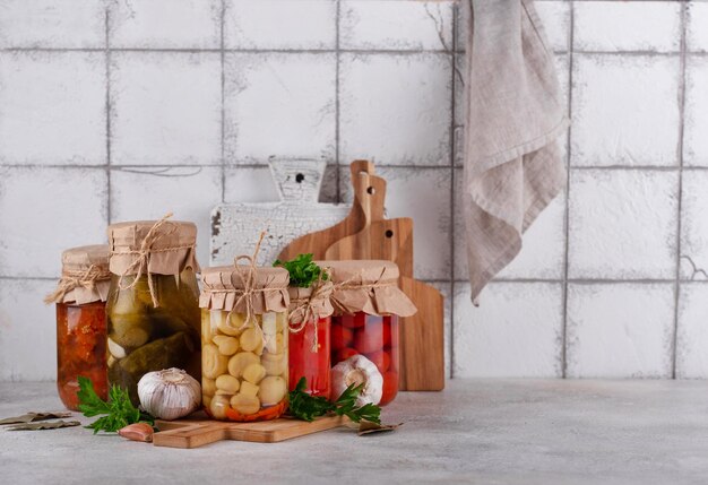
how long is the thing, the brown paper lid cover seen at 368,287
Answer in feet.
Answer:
0.3 ft.
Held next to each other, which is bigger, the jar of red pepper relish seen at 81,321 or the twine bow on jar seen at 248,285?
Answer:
The jar of red pepper relish.
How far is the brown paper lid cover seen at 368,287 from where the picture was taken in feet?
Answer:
4.6 ft.
